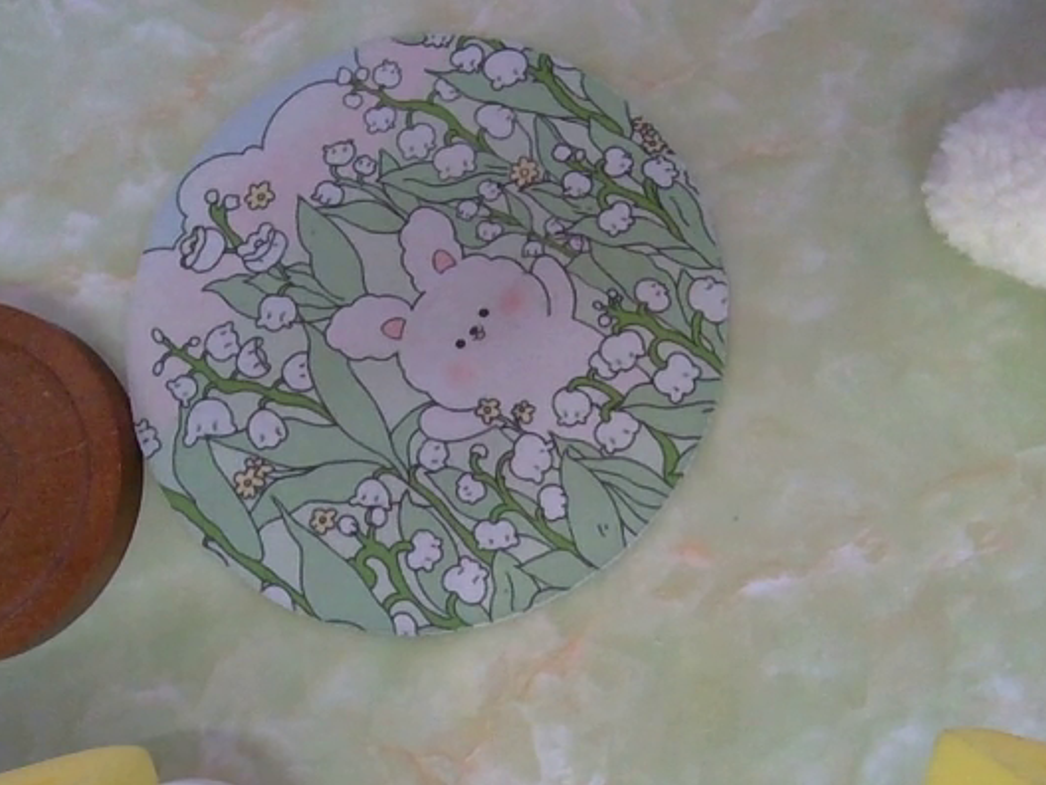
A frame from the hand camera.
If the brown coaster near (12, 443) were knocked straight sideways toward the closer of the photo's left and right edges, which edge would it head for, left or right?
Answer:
left
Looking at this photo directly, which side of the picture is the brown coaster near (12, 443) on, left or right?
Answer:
left
